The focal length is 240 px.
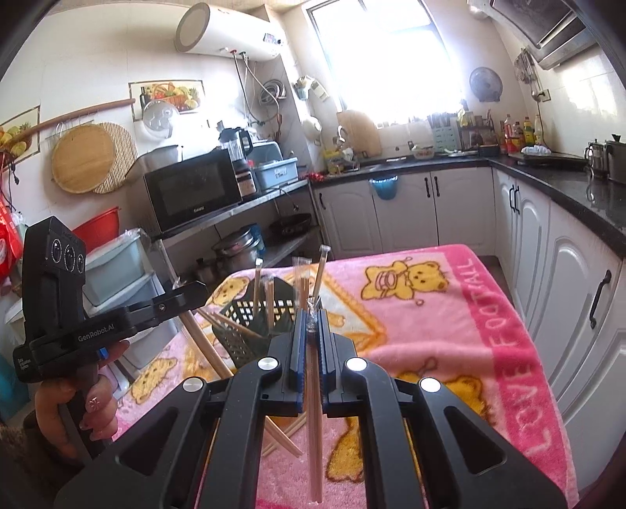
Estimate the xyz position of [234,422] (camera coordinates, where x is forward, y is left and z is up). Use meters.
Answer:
(0.052, 0.021, -0.045)

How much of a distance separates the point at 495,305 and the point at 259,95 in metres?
2.12

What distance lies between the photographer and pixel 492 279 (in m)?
0.42

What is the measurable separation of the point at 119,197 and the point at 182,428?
1313 millimetres

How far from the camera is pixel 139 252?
0.77 meters

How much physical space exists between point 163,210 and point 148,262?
0.22 metres

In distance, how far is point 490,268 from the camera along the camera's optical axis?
120.3 centimetres

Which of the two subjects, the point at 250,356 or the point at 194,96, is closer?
the point at 250,356

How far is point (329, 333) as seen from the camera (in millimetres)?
101

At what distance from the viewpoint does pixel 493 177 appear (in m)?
1.05

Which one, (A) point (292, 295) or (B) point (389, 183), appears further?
(B) point (389, 183)

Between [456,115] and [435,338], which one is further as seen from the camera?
[456,115]

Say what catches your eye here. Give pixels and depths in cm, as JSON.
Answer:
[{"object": "pink worktop", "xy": [450, 324], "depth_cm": 36.3}]

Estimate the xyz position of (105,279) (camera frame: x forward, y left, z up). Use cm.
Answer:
(62.0, 73.5, -7.9)

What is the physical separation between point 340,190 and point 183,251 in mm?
1107

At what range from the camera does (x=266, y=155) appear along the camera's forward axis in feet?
5.39

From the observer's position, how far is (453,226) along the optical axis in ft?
4.39

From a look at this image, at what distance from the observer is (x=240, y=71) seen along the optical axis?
1.36 metres
